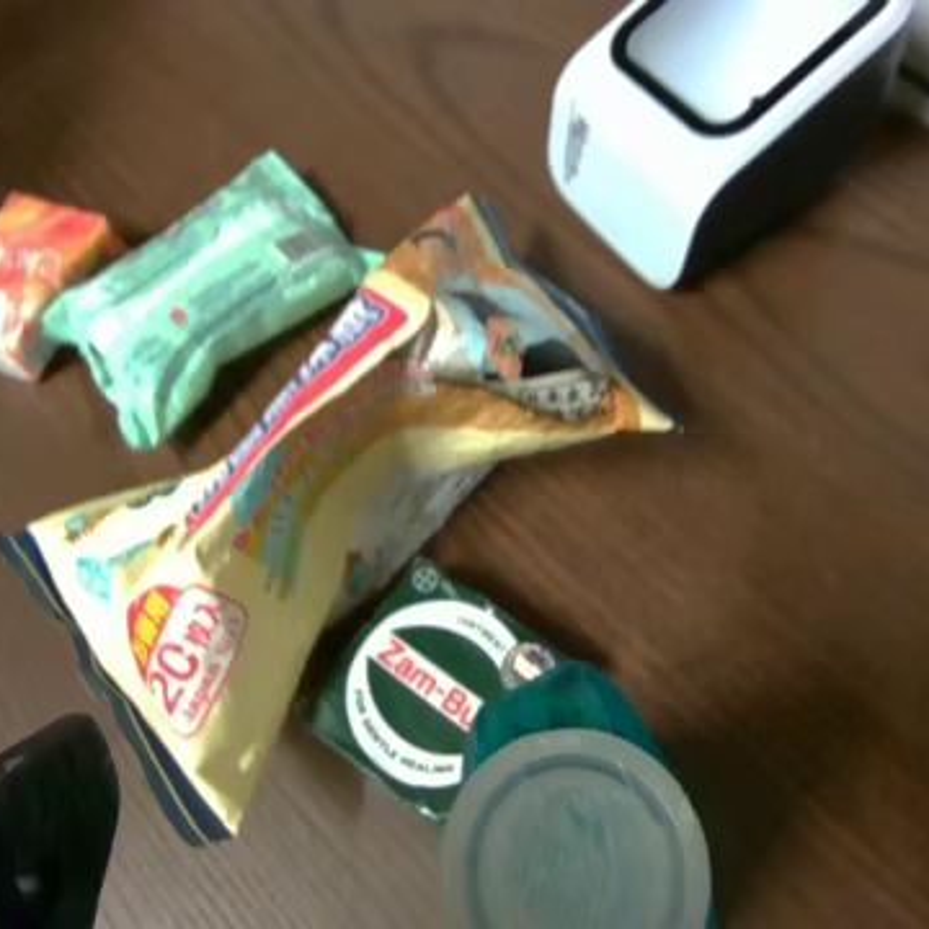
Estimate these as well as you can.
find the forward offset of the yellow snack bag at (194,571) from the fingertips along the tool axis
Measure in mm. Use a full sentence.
The approach depth from the fingertips to the yellow snack bag at (194,571) is about 111 mm.
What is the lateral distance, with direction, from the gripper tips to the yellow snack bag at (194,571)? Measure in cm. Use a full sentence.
Centering the tool tip on the yellow snack bag at (194,571) calls for a sideways translation of 8.2 cm left.
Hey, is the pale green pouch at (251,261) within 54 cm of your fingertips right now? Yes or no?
Yes
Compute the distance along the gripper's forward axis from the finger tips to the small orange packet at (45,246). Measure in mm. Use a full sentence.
Along the gripper's pointing direction, the small orange packet at (45,246) lies ahead of the fingertips by 277 mm.
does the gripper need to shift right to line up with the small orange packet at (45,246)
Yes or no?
No
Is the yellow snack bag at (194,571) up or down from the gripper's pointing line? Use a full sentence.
To aim directly at the yellow snack bag at (194,571), the end effector must shift, in its own frame, down.
